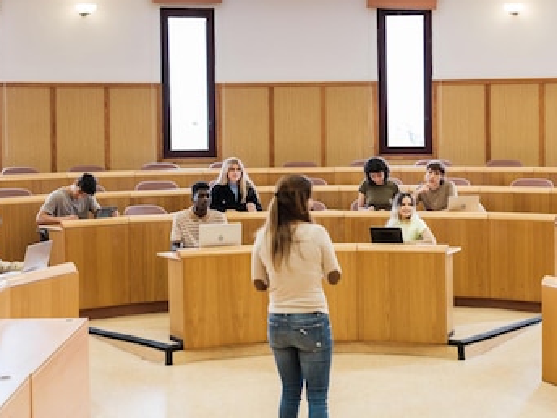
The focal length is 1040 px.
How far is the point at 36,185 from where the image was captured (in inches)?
486

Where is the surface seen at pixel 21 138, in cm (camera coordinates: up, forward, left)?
(96, 1405, 349)

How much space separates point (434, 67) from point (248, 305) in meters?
8.03

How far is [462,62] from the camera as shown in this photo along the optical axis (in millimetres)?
14830

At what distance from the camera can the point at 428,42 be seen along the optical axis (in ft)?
48.9

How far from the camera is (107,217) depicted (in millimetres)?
9392

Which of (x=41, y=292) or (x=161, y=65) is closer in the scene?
(x=41, y=292)

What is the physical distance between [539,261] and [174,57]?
717cm

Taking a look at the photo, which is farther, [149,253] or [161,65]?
[161,65]

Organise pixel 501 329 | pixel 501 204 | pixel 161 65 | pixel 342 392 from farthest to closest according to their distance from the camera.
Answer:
pixel 161 65
pixel 501 204
pixel 501 329
pixel 342 392

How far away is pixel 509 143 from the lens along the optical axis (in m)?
14.7

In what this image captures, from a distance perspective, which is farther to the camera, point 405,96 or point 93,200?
point 405,96

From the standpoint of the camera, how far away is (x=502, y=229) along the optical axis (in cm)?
939

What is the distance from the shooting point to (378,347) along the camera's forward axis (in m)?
7.85

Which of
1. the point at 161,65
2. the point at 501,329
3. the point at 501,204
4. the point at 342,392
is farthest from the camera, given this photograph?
the point at 161,65

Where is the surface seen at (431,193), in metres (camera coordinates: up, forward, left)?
(0.15, 9.91, -1.46)

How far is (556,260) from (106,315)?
13.3ft

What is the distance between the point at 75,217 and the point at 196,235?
5.24ft

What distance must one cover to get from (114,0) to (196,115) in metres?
1.96

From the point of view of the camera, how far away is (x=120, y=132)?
572 inches

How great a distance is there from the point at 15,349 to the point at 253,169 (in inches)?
360

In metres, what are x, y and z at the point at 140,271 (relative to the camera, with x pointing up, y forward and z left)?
(-0.56, 9.34, 1.25)

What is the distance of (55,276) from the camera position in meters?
6.96
